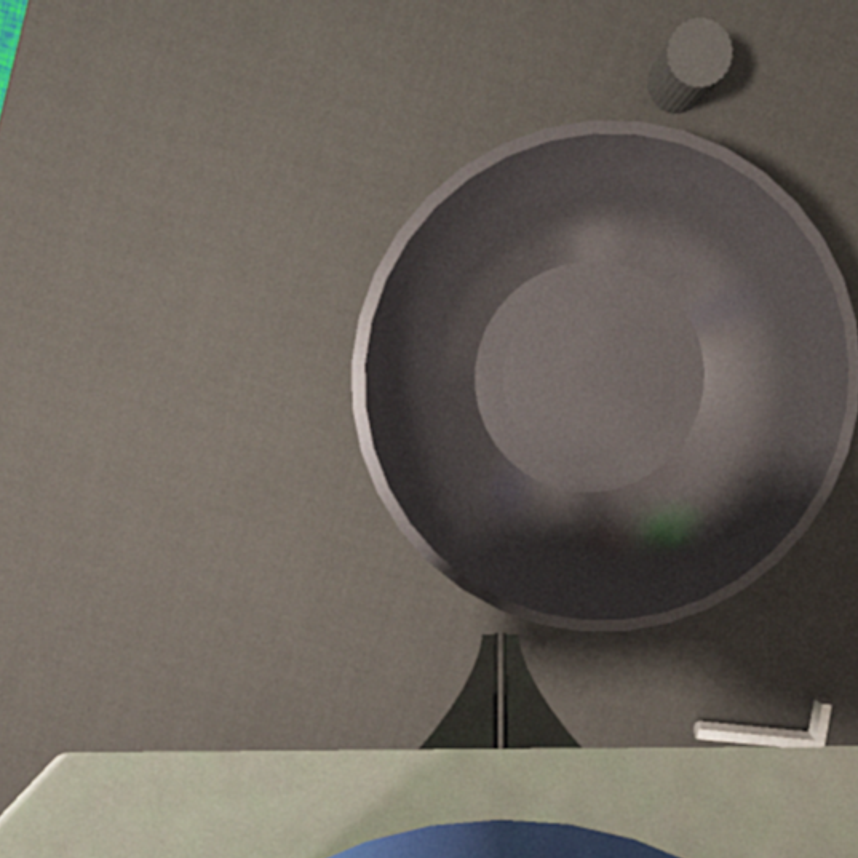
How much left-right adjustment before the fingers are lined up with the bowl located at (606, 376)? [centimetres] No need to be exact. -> 3 to the right
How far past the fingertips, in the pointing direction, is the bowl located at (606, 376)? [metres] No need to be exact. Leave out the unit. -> 0.07
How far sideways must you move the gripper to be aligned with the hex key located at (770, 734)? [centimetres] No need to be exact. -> 8 to the right
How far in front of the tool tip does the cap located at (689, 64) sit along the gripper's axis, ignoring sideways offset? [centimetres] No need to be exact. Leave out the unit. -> 5
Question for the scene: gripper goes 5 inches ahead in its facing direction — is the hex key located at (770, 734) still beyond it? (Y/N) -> N
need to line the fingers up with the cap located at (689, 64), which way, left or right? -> right
